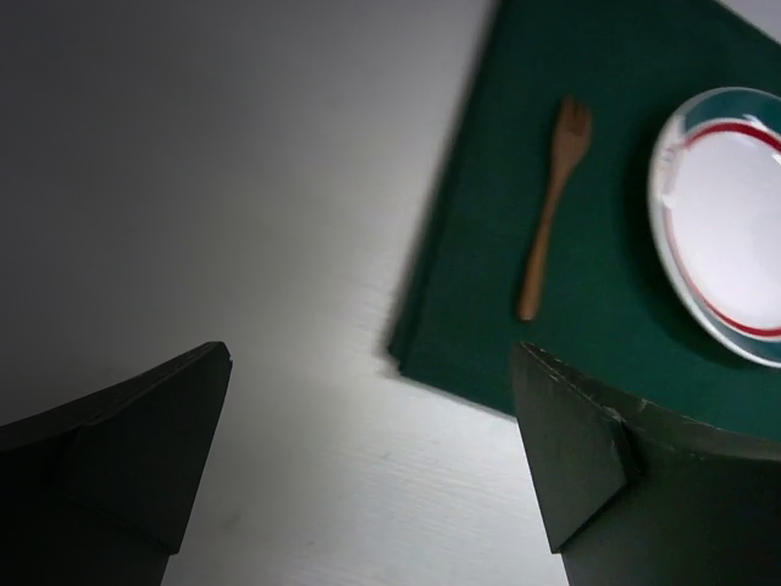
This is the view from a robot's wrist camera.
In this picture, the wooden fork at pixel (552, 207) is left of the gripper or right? right
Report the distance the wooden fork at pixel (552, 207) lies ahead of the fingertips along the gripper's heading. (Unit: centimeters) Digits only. 15.6
